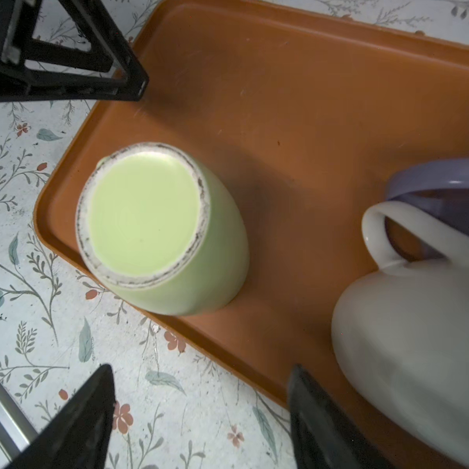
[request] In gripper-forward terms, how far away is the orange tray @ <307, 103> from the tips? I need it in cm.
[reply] Around 17.3 centimeters forward.
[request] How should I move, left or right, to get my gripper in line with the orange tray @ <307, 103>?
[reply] The orange tray @ <307, 103>? right.
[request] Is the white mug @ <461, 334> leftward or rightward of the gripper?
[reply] Pretty sure it's right.
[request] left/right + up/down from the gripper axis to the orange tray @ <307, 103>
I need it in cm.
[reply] Move 9.0 centimeters right and 7.7 centimeters up.
